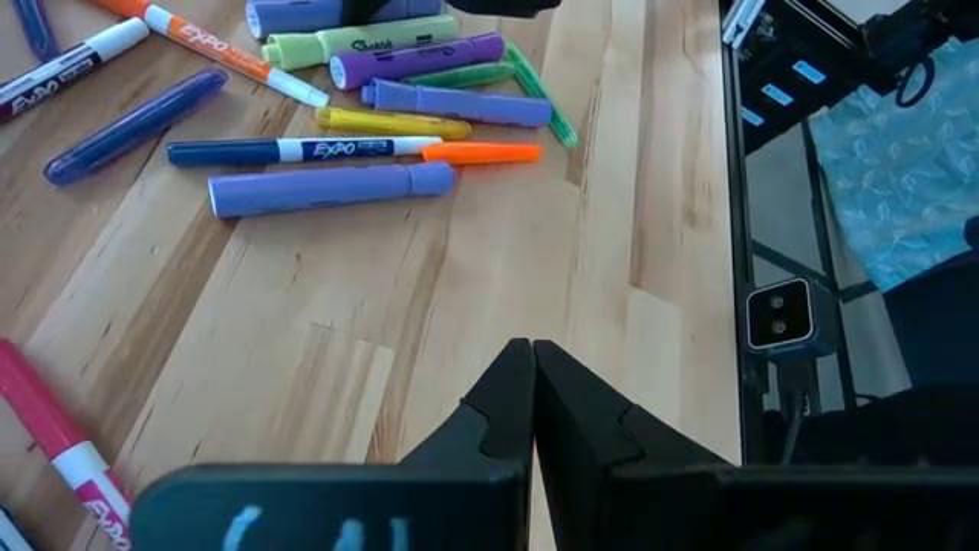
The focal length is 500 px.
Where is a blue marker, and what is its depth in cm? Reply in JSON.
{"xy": [286, 150], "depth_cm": 24.0}
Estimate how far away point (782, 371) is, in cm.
31.7
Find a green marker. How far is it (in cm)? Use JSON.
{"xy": [528, 78], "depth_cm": 33.8}
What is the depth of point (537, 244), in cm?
29.8
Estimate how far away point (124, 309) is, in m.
0.195
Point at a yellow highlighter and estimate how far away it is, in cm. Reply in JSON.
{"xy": [338, 120], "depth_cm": 26.3}
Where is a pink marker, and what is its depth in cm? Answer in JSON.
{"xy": [80, 464], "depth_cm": 16.6}
